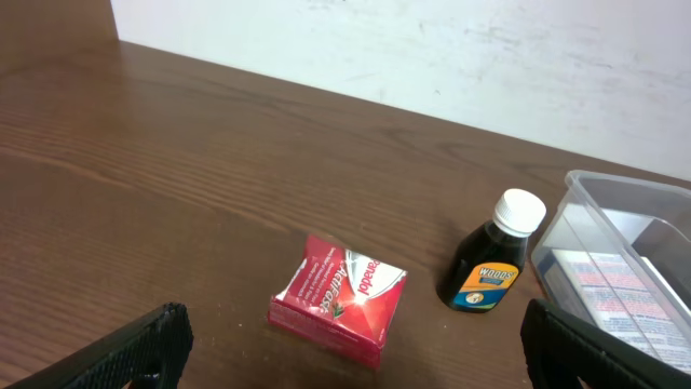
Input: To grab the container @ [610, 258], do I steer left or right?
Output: Right
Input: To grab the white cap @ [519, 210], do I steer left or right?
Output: Right
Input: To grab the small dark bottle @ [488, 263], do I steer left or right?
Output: Right
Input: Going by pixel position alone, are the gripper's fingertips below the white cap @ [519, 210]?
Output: Yes
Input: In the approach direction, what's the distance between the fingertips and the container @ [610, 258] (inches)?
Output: 6.6 inches
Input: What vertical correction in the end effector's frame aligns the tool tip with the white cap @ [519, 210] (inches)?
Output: Down: 1.6 inches
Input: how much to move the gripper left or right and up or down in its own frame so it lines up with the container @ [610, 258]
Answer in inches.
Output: Right: 8.7 inches, then down: 4.1 inches
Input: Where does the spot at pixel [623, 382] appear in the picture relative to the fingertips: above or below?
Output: Below
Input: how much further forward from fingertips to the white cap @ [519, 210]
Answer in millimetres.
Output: 135 millimetres
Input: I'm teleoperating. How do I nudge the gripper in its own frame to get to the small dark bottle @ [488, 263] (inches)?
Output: Right: 4.1 inches, then down: 3.4 inches, then forward: 5.5 inches
